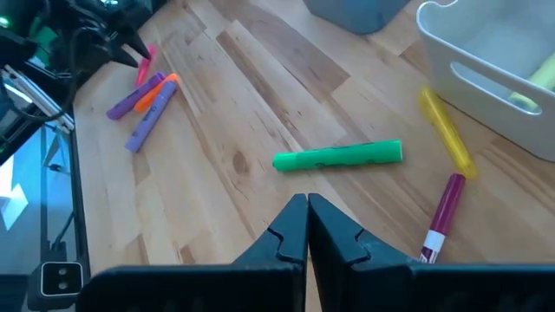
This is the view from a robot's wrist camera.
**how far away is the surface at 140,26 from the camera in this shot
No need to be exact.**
57 centimeters

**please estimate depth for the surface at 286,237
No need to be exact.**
7 centimeters

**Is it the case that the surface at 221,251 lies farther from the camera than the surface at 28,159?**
no

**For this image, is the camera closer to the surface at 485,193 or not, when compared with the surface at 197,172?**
yes

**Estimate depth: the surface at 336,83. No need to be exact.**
30 centimeters

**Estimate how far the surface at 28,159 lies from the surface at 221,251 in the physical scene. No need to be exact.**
329 centimeters

